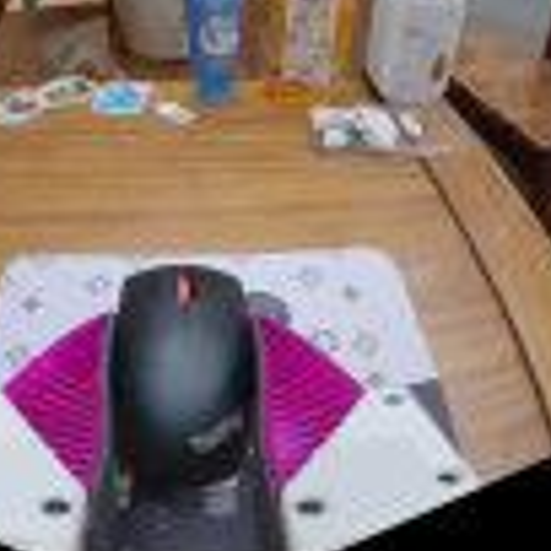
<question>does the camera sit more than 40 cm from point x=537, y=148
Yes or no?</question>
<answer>Yes.</answer>
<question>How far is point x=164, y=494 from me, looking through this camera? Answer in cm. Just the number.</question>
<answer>20.5</answer>
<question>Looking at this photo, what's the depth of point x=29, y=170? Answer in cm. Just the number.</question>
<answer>34.1</answer>
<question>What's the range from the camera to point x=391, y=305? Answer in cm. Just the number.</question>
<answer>29.5</answer>
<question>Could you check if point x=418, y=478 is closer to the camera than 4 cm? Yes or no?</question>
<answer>No.</answer>
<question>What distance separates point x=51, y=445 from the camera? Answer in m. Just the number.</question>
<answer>0.089</answer>
